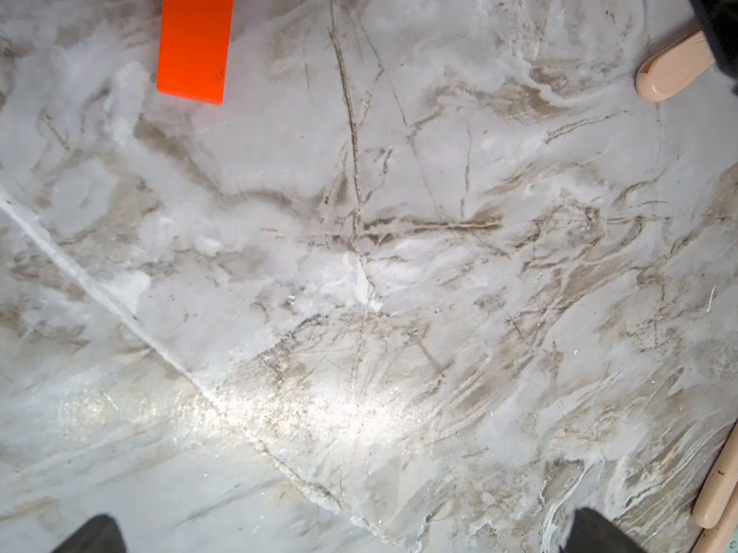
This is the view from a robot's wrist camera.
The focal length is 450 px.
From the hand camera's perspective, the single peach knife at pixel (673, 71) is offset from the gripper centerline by 72 mm up.
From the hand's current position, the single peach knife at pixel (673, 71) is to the right.
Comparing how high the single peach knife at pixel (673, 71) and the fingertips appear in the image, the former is higher.
